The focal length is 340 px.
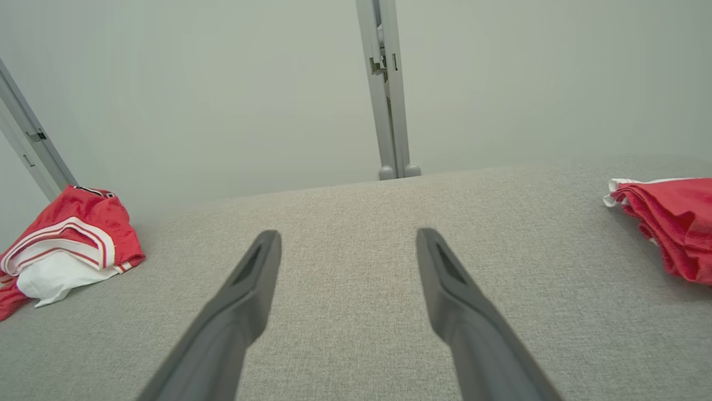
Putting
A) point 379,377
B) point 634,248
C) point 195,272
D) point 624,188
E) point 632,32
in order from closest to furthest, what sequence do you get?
point 379,377 < point 634,248 < point 624,188 < point 195,272 < point 632,32

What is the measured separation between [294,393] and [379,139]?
69.1 cm

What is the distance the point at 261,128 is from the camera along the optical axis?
880 millimetres

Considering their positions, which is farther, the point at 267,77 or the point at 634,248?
the point at 267,77

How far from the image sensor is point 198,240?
0.461 metres

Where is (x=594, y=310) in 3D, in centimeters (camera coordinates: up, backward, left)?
(-8.7, -27.3, -18.7)

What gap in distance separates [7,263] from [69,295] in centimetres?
9.9

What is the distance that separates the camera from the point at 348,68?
2.588 feet

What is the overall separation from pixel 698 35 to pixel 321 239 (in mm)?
827

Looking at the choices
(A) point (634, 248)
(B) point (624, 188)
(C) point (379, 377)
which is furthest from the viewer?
(B) point (624, 188)

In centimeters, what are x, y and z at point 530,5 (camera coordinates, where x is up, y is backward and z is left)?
(37.9, -68.3, -33.8)

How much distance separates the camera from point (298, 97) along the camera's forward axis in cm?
83.2

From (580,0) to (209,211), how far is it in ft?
2.587

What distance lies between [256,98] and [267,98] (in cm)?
2.6

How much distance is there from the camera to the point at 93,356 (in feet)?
1.028

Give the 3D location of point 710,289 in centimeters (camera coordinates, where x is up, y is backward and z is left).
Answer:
(-7.0, -27.1, -28.0)

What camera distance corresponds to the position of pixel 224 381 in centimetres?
6.4

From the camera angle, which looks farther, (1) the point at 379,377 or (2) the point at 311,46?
(2) the point at 311,46

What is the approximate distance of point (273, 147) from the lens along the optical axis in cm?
90.5

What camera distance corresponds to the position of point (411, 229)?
399 mm

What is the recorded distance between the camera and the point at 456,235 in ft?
1.240
